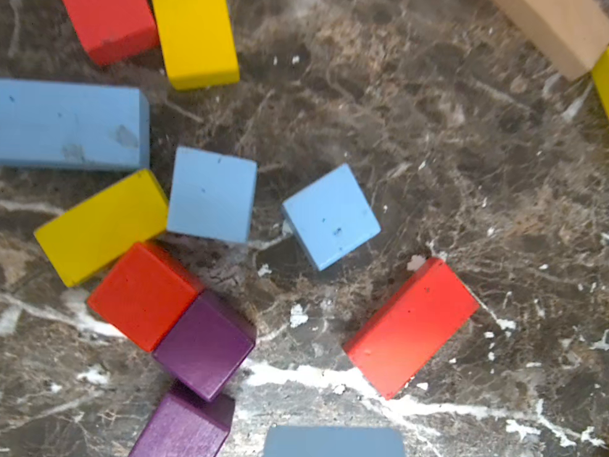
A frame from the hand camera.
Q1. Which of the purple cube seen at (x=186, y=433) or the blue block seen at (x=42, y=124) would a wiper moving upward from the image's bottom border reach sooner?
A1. The purple cube

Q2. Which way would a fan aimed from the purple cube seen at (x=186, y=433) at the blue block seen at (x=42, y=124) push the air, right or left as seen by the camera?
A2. Left

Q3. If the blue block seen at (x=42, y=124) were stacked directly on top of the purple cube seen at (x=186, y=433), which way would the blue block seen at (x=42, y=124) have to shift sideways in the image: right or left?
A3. Right

